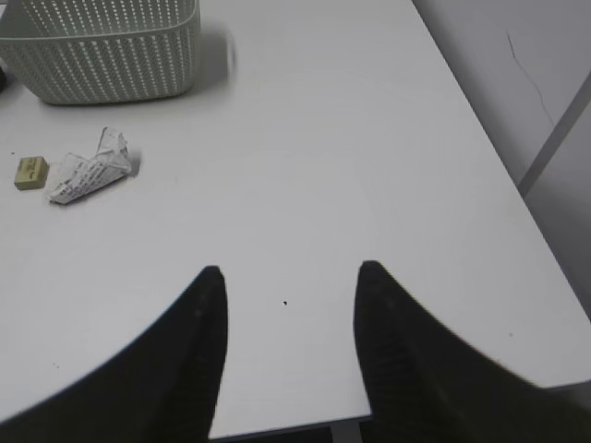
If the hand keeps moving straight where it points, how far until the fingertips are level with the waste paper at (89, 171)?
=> 29.3 cm
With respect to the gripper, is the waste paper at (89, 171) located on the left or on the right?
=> Left
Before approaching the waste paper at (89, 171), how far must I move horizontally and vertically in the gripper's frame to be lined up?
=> Left by 17.9 cm, down by 6.9 cm
